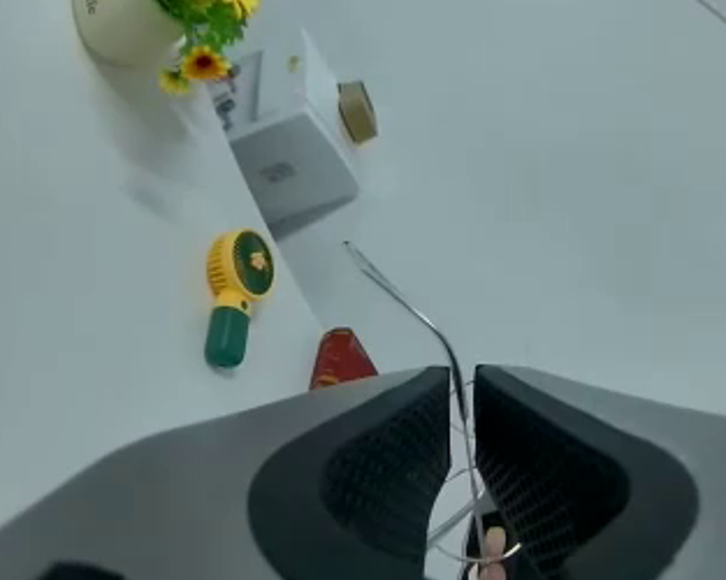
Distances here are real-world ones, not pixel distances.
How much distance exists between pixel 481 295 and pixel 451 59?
754mm

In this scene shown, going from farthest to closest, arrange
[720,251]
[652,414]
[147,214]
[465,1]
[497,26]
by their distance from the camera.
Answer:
[465,1], [497,26], [720,251], [147,214], [652,414]

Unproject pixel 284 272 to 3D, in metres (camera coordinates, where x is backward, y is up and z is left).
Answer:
(-0.552, 0.024, 0.119)

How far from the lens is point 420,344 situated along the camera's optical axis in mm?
702

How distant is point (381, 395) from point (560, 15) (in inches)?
51.62

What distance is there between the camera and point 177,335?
32.9 centimetres

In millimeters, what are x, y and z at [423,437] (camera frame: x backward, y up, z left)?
(-101, -42, -15)

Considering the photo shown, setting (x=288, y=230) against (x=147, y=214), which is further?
(x=288, y=230)

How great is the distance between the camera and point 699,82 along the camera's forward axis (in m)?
0.553

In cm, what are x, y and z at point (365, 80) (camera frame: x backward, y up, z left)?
(-100.1, 65.7, 2.2)

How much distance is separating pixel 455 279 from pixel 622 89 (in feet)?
2.282

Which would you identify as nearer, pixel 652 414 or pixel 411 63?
pixel 652 414

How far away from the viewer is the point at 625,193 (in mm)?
597

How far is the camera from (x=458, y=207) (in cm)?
74.9

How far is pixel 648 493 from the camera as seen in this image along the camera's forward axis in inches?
1.81

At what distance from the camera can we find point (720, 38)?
53.4cm

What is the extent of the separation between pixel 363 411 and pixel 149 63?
0.384m

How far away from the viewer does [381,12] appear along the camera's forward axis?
3.658ft

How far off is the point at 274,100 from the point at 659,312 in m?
0.853

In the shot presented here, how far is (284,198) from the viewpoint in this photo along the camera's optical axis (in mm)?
844

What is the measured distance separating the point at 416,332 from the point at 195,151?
1.638 feet

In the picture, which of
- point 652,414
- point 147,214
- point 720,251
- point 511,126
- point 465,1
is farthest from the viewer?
point 465,1

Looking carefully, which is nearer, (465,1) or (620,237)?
(620,237)
